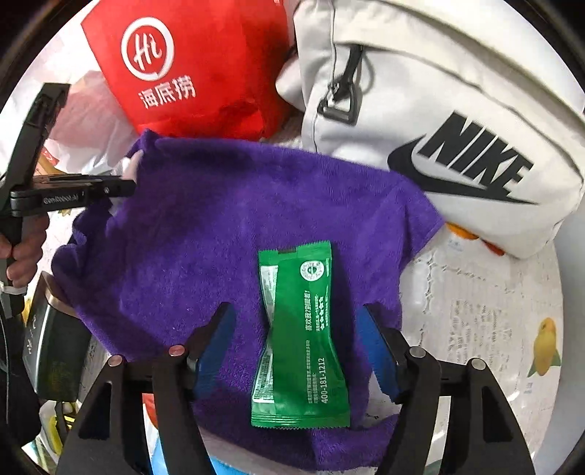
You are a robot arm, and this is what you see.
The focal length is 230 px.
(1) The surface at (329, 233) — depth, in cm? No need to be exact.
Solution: It's about 17 centimeters away.
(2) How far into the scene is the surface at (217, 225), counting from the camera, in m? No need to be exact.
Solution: Roughly 0.19 meters from the viewpoint.
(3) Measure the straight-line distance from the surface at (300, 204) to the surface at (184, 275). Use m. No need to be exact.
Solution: Somewhere around 0.11 meters.
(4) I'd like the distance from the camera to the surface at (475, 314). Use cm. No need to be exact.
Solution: 14 centimeters or so.
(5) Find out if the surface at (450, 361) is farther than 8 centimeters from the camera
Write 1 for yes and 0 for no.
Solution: 1
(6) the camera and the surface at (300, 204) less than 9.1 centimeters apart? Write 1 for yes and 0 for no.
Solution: 0
